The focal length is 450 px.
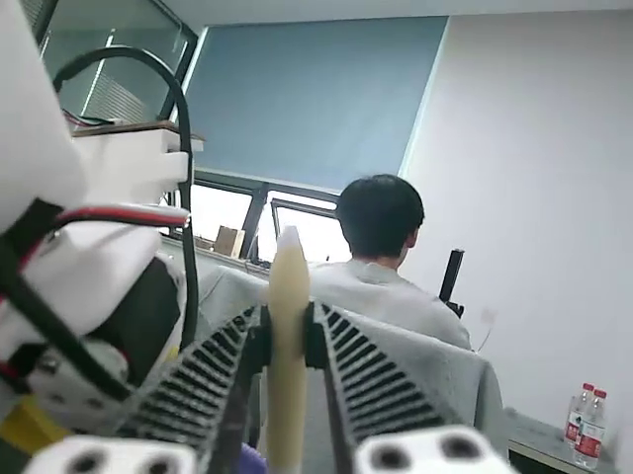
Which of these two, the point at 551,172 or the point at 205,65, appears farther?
the point at 205,65

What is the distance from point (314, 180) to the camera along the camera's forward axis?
7.768ft

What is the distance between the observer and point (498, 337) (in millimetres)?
1778

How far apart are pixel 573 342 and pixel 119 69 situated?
9.228ft

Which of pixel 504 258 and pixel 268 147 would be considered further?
pixel 268 147

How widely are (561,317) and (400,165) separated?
942 millimetres

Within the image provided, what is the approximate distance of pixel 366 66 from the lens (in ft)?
7.771

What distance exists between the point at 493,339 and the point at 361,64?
151.1cm

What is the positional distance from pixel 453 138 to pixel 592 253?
2.450 feet

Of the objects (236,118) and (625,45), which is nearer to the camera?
(625,45)

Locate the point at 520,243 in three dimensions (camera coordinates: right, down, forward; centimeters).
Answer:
(85.1, 5.0, 182.7)

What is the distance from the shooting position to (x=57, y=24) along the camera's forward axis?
2.724 meters

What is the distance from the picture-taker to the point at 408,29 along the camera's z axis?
7.533ft

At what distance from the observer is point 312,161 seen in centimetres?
239.4

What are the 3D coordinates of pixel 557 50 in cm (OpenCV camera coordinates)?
(105.5, -77.2, 192.7)

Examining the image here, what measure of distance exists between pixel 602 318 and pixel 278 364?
1.866 meters

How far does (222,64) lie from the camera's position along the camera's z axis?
2.858m

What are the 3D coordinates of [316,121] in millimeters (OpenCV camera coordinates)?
(34, -593, 2437)

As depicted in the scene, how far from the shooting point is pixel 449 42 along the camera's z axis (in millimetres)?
2187

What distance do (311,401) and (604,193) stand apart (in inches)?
63.63

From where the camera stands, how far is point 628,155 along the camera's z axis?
171.5 cm
